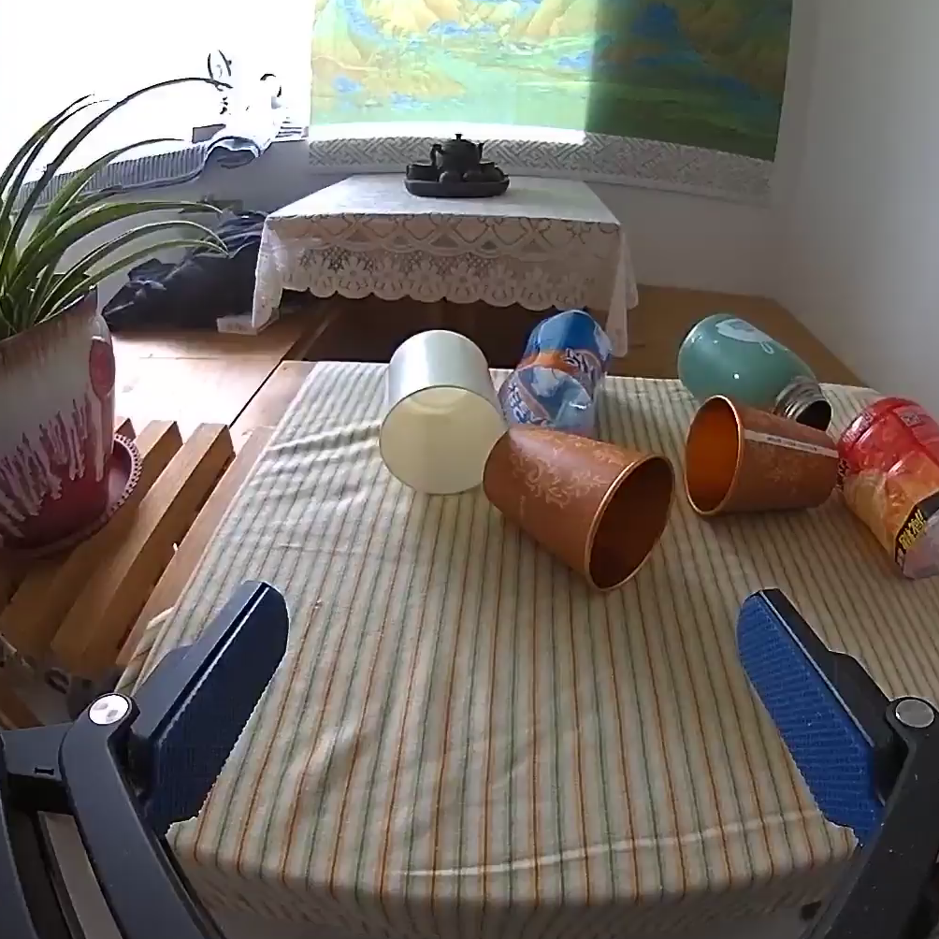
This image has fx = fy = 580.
### is the white cup at pixel <440, 427> thinner than 0.09m across
Yes

### Tell me how far into the scene the potted plant at pixel <30, 431> sits, measured from the camera.
Approximately 0.234m.

